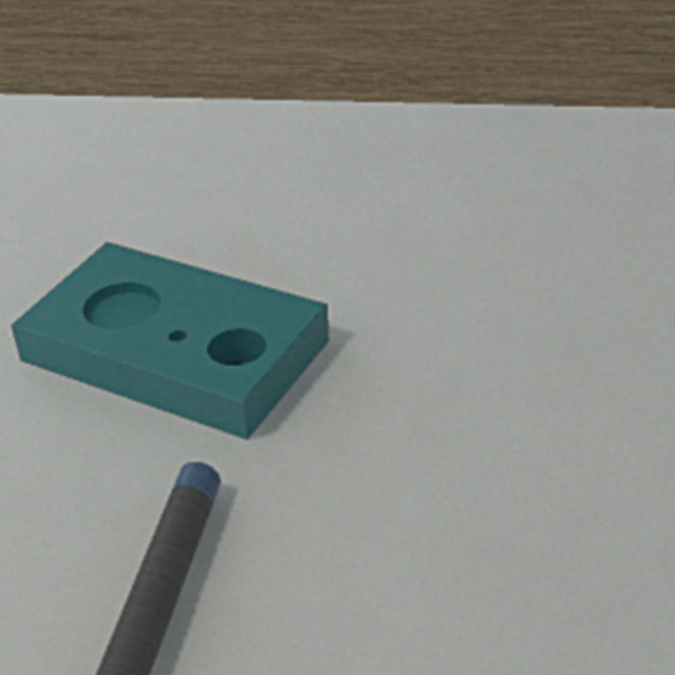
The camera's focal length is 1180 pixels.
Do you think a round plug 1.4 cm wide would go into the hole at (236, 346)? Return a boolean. true
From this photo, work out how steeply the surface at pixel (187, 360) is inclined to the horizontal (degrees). approximately 0 deg
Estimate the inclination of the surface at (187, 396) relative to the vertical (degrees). approximately 1 deg
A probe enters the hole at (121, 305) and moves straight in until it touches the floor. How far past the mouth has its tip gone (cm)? approximately 0.5 cm
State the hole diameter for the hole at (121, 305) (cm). approximately 2.8 cm
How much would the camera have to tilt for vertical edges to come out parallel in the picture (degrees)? approximately 38 deg
